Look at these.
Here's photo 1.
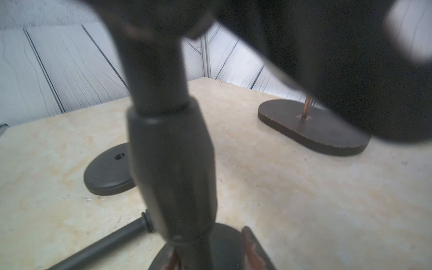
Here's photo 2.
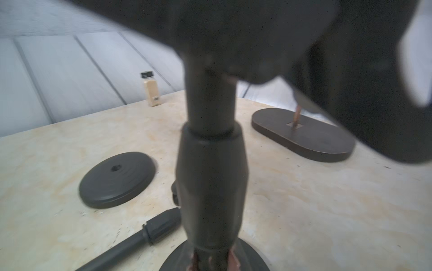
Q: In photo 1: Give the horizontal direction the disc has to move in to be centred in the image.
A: right
